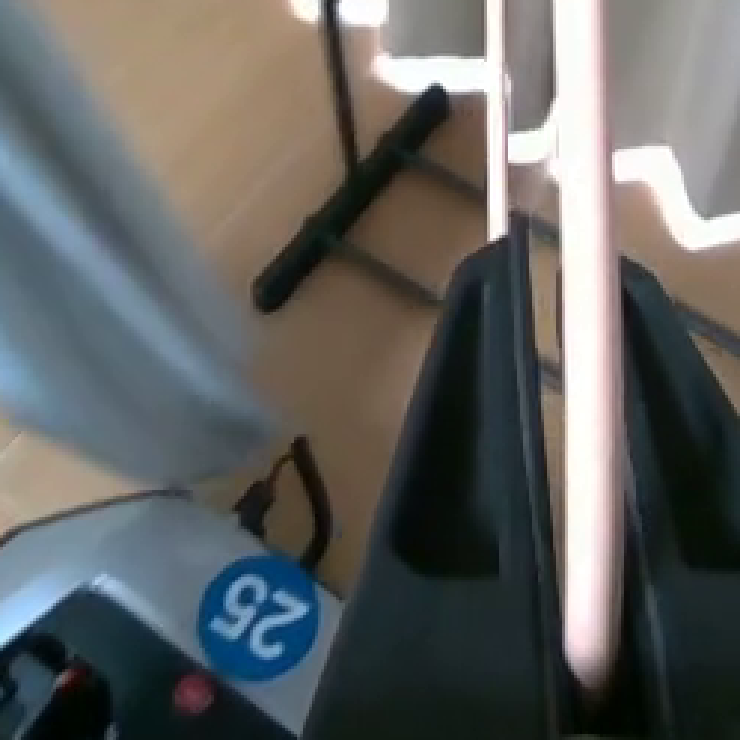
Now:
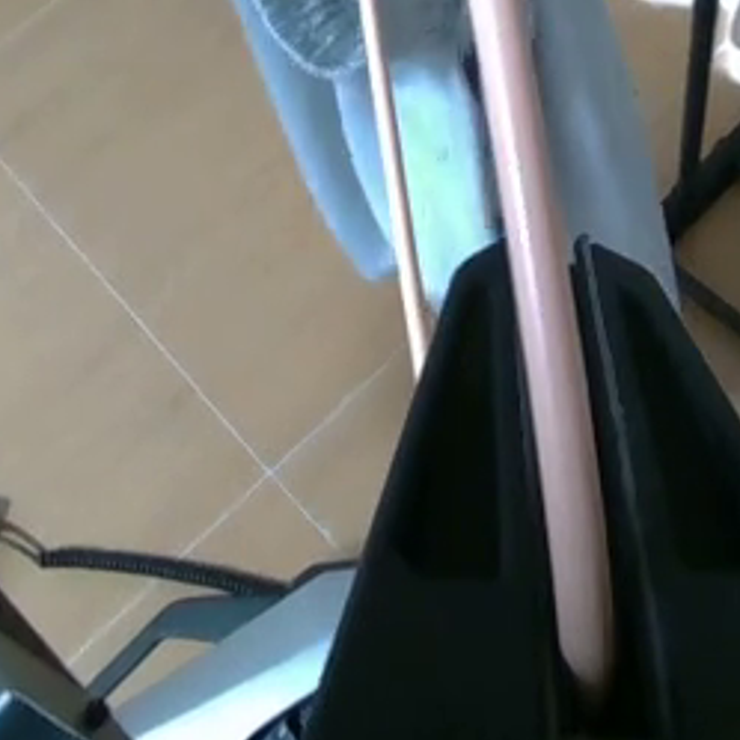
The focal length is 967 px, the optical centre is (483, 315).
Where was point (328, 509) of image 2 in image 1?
[40, 504]
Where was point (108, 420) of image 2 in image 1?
out of view
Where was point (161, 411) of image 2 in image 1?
out of view
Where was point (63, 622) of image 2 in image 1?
out of view
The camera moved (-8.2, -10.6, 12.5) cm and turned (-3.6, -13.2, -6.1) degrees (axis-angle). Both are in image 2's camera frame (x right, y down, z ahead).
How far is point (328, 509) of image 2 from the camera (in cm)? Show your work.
Same point in image 1: (40, 504)
Lens distortion: small
With the camera's turn undone = (40, 504) rotated by (3.6, 13.2, 6.1) degrees = (277, 397)
Shift in y = 397 - 509 = -112 px
Pixels from centre = 397 - 315 = 82 px
Depth = (focal length × move down - pixels from centre × move ahead) / shift = (967 × (-10.6) - 82 × 12.5) / (-112) = (-10250.2 - 1025) / (-112) = -11275.2 / (-112) = 100.7 cm
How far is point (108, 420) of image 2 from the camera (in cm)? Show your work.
Same point in image 1: out of view, so can't triangulate
Depth ≈ 108.7 cm
